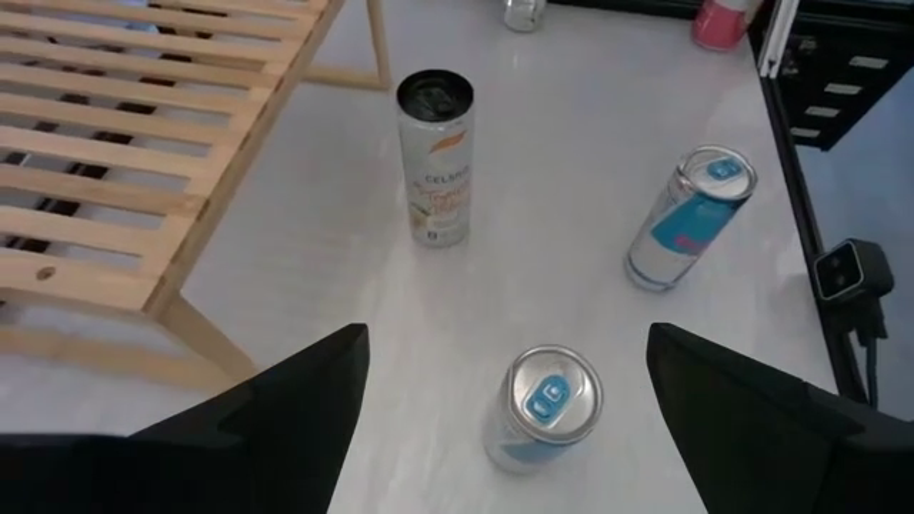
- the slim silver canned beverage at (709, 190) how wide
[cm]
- about 4.9 cm
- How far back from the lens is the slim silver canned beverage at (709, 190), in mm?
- about 311 mm
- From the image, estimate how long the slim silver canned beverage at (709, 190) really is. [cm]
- about 13.4 cm
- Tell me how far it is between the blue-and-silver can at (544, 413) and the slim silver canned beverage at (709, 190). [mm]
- about 194 mm
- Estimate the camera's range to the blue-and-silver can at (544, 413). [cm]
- about 23.1 cm
